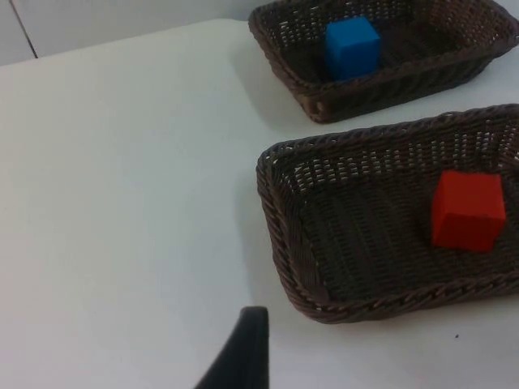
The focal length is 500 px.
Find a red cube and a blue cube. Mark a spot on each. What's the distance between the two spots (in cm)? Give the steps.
Red cube: at (469, 215), depth ≈ 41.3 cm
Blue cube: at (352, 54), depth ≈ 57.9 cm
Difference in the image plane ≈ 19.4 cm
Depth difference = 57.9 − 41.3 = 16.6 cm
Total distance = √(difference in the image plane² + depth difference²) = √(19.4² + 16.6²) = 25.5 cm
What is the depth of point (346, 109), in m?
0.569
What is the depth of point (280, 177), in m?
0.474
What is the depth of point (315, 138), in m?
0.481
